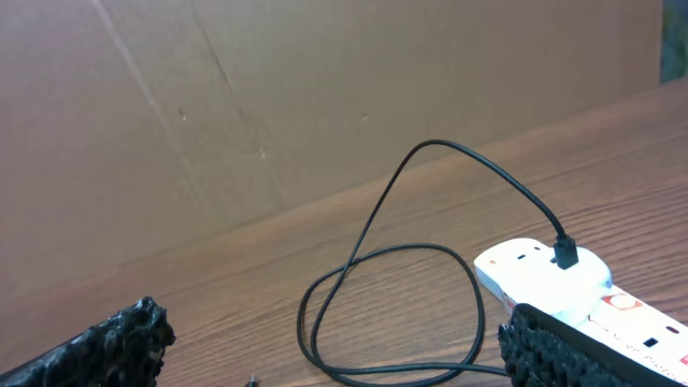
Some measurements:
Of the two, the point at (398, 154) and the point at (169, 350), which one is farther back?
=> the point at (398, 154)
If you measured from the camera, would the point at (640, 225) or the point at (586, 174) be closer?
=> the point at (640, 225)
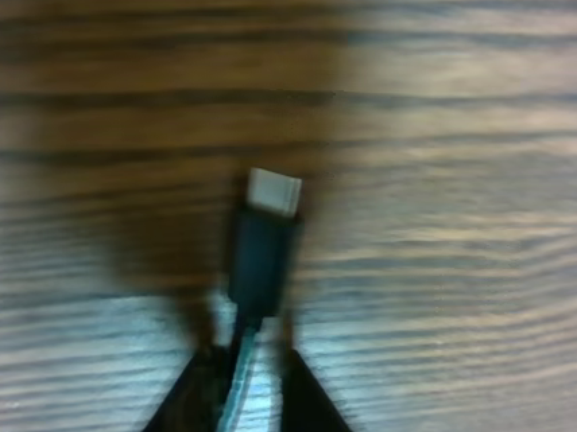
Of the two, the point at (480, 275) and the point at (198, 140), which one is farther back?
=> the point at (480, 275)
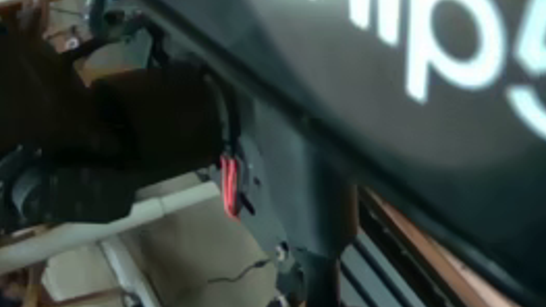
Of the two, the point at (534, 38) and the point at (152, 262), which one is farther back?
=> the point at (152, 262)
